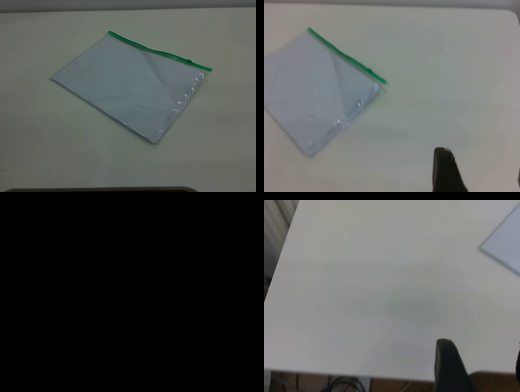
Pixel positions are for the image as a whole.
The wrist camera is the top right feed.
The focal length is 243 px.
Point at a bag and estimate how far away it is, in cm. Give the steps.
Pixel: (320, 92)
Endpoints: (275, 119), (347, 55)
Size in pixels = √((347 − 275)² + (119 − 55)²) = 96 px
True size ≈ 23.1 cm
Depth = focal length × true size ÷ size in pixels = 243 × 23.1 ÷ 96 = 58.5 cm
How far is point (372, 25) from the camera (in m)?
0.692
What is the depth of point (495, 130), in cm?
51.7
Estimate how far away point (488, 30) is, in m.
0.662
